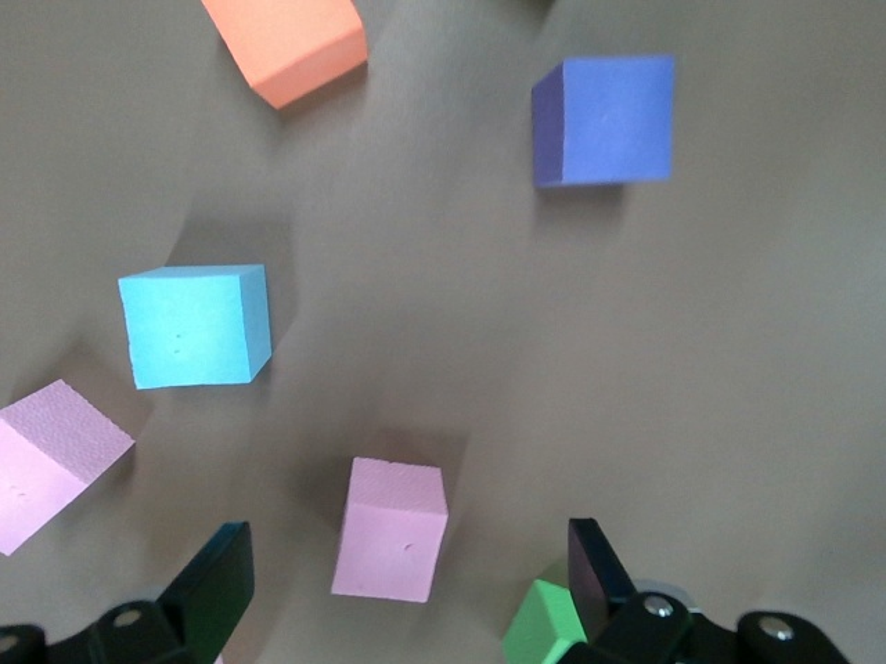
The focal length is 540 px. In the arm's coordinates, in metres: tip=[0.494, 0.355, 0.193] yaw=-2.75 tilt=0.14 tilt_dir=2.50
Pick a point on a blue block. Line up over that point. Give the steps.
Blue block: at (198, 325)
Spot straight below the gripper: (405, 356)
Error right in the picture ~ -0.108 m
Error up in the picture ~ 0.037 m
Picture right, in the arm's axes = (cos(yaw), sin(yaw)) = (cos(-2.75), sin(-2.75)) = (-0.924, -0.382)
Picture up, in the arm's axes = (-sin(yaw), cos(yaw)) = (0.382, -0.924)
Move = error right * picture right + error up * picture up = -0.108 * (-0.924, -0.382) + 0.037 * (0.382, -0.924) = (0.114, 0.007) m
Goal = tip + move = (0.494, 0.355) + (0.114, 0.007) = (0.608, 0.362) m
Distance to move = sqrt(0.114**2 + 0.007**2) = 0.114 m
Lined up before the move (within 0.02 m)? 0.114 >= 0.02, so no
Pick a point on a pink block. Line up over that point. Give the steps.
Pink block: at (395, 512)
Spot straight below the gripper: (405, 356)
Error right in the picture ~ -0.009 m
Error up in the picture ~ -0.076 m
Picture right, in the arm's axes = (cos(yaw), sin(yaw)) = (cos(-2.75), sin(-2.75)) = (-0.924, -0.382)
Picture up, in the arm's axes = (-sin(yaw), cos(yaw)) = (0.382, -0.924)
Move = error right * picture right + error up * picture up = -0.009 * (-0.924, -0.382) + (-0.076) * (0.382, -0.924) = (-0.021, 0.074) m
Goal = tip + move = (0.494, 0.355) + (-0.021, 0.074) = (0.473, 0.429) m
Distance to move = sqrt((-0.021)**2 + 0.074**2) = 0.077 m
Lined up before the move (within 0.02 m)? 0.077 >= 0.02, so no
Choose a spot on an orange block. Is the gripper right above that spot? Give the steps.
Orange block: at (291, 47)
Spot straight below the gripper: (405, 356)
Error right in the picture ~ -0.050 m
Error up in the picture ~ 0.172 m
Picture right, in the arm's axes = (cos(yaw), sin(yaw)) = (cos(-2.75), sin(-2.75)) = (-0.924, -0.382)
Picture up, in the arm's axes = (-sin(yaw), cos(yaw)) = (0.382, -0.924)
Move = error right * picture right + error up * picture up = -0.050 * (-0.924, -0.382) + 0.172 * (0.382, -0.924) = (0.112, -0.140) m
Goal = tip + move = (0.494, 0.355) + (0.112, -0.140) = (0.606, 0.215) m
Distance to move = sqrt(0.112**2 + (-0.140)**2) = 0.179 m
Lined up (within 0.02 m)? 0.179 >= 0.02, so no
